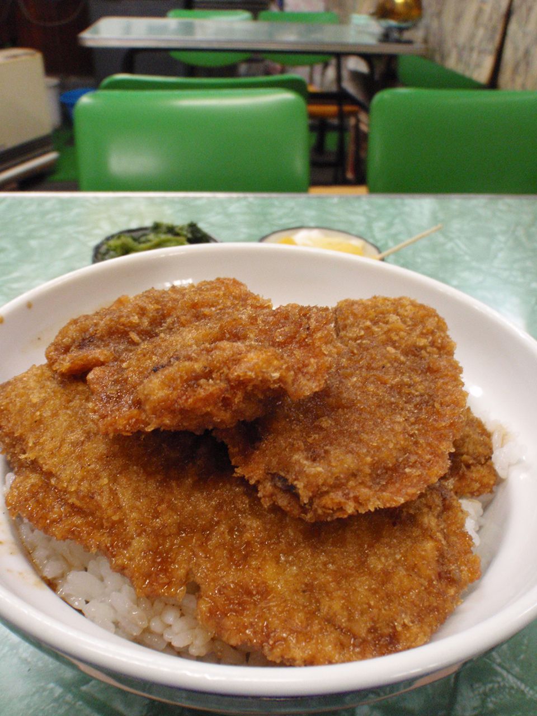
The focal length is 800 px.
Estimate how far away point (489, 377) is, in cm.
34.3
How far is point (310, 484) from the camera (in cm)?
27.0
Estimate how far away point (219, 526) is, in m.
0.284
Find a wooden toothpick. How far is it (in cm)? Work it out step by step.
Position in the image: (408, 242)
Edges: (376, 258), (441, 225)
Span in pixels = √((441 − 376)² + (258 − 225)²) = 73 px
Physical span ≈ 3.9 cm
Depth = focal length × physical span / span in pixels = 800 × 3.9 / 73 = 42.7 cm
